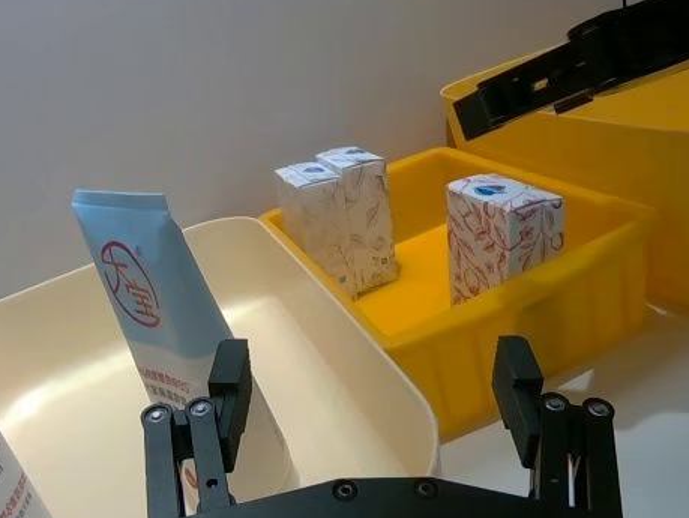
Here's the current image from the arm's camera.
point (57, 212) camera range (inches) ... 17.2
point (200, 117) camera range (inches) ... 17.8
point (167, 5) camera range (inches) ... 16.4
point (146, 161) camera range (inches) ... 17.6
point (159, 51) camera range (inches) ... 16.8
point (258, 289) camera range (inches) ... 19.1
